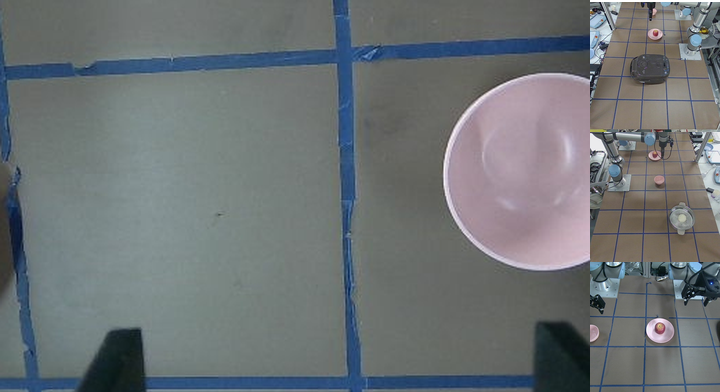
### What is the Euclidean distance from the gripper fingertips to the bowl located at (546,171)? Tell me briefly.
The gap from the gripper tips to the bowl located at (546,171) is around 30.6 cm.

